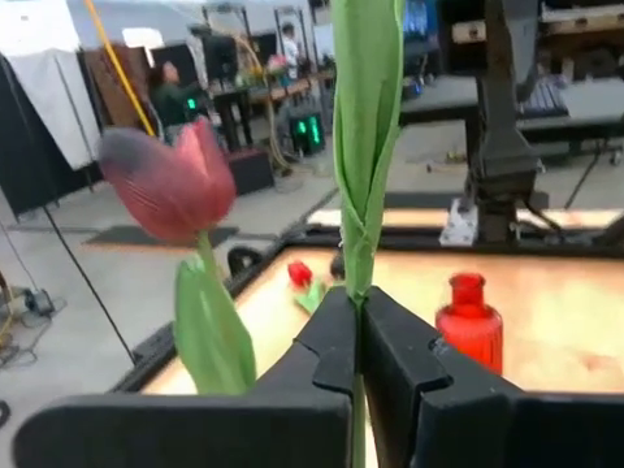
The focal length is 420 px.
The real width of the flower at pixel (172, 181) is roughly 1.7 inches.
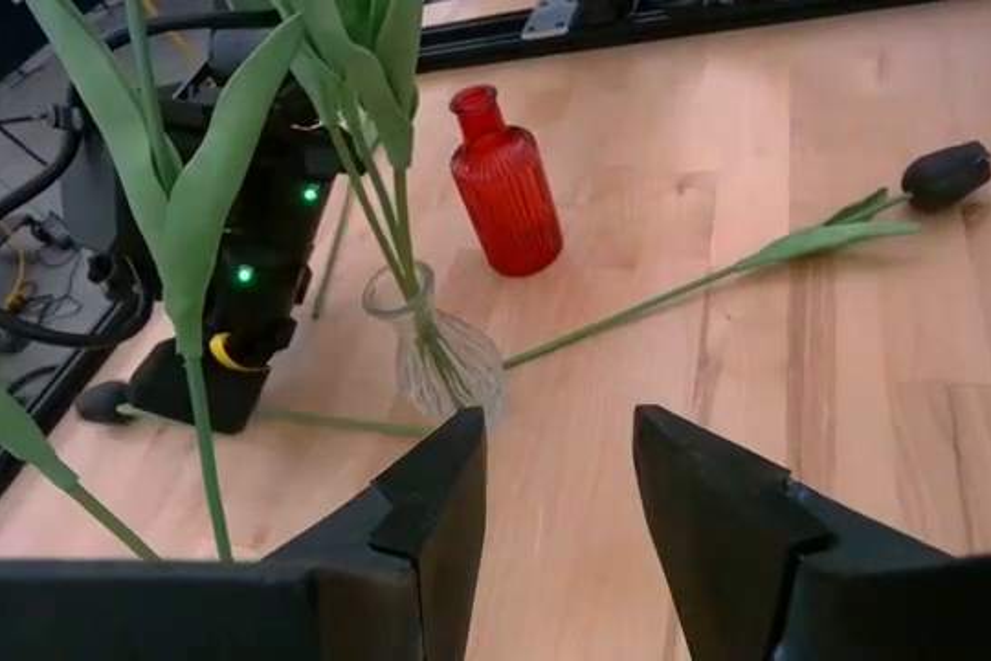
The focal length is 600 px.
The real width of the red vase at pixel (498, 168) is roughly 2.1 inches.
